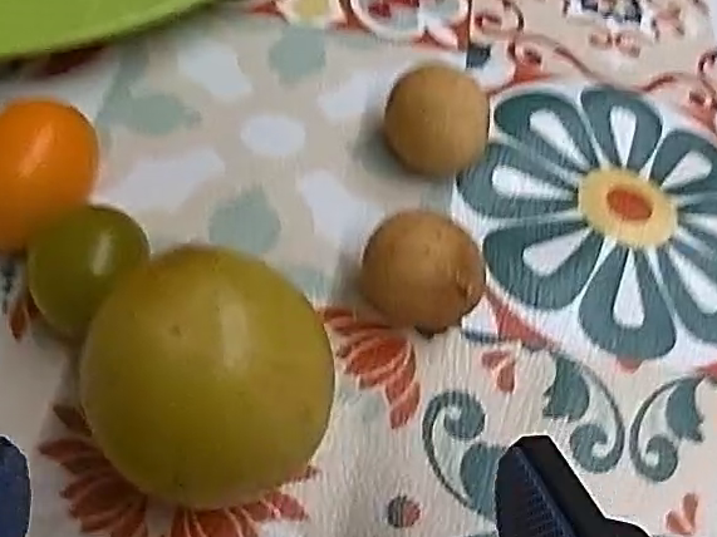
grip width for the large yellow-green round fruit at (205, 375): 0.045 m.
